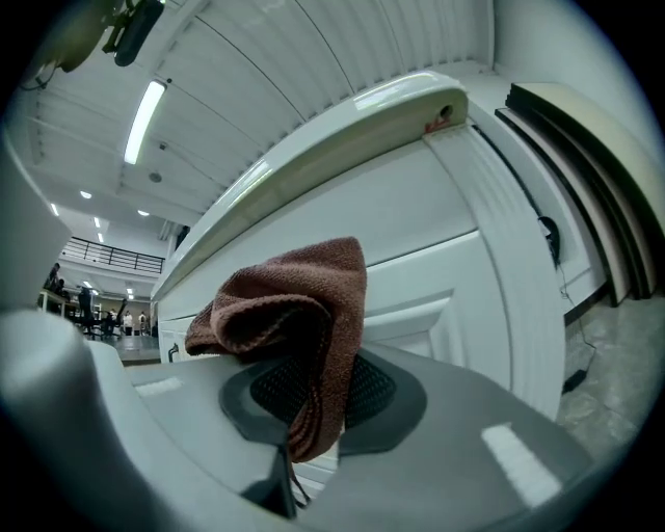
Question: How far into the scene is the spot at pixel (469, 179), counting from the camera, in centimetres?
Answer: That's 8.8cm.

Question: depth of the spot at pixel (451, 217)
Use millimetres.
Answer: Its depth is about 92mm.

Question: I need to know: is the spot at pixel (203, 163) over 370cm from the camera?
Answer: no

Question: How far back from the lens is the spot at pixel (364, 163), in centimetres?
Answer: The camera is 13.2cm from the spot at pixel (364, 163).

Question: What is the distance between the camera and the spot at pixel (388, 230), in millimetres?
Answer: I'd estimate 112mm.

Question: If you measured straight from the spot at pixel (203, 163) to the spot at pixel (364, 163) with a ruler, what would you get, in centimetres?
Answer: About 306.7cm apart.

